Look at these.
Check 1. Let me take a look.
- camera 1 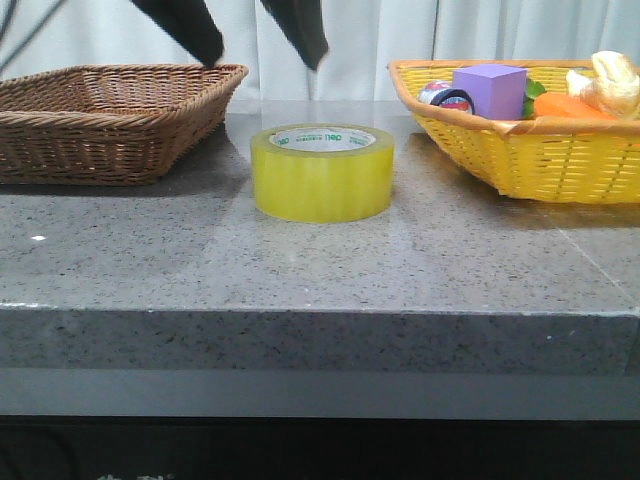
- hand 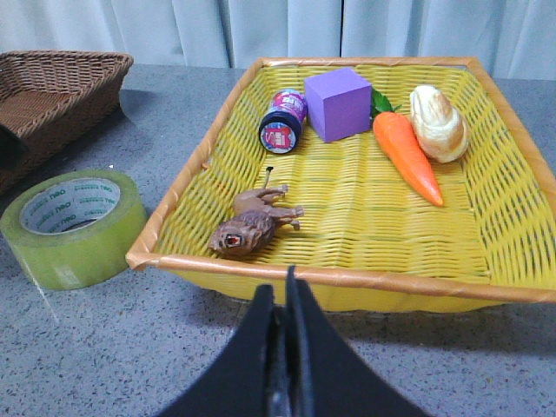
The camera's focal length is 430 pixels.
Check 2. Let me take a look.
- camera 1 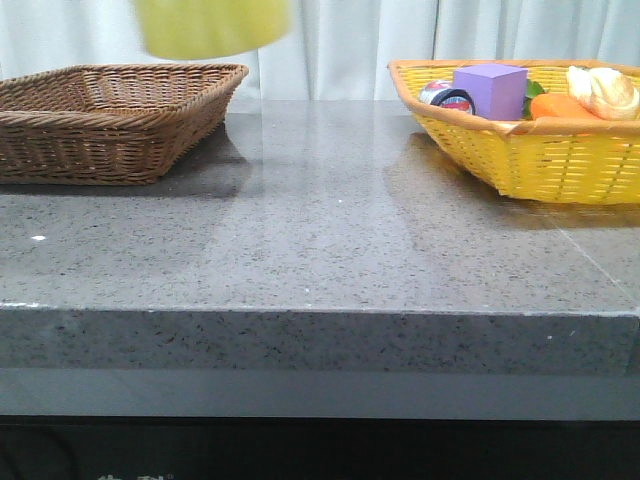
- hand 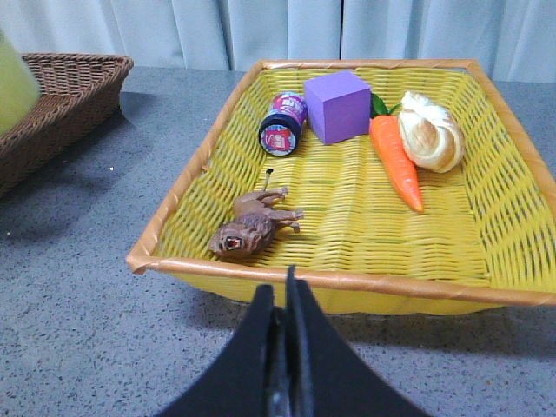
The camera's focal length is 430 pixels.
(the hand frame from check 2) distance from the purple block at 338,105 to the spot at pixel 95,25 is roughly 53.6 cm
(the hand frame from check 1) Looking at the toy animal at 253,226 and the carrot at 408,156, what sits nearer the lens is the toy animal.
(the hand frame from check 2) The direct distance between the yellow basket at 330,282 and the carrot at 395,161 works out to 21.4 cm.
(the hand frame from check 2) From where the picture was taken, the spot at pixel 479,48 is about 65.3 cm away.
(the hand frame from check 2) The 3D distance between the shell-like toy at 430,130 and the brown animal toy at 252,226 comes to 19.7 cm.
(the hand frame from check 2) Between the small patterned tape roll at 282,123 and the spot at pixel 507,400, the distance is 32.0 cm.
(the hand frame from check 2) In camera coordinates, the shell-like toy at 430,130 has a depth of 40.5 cm.
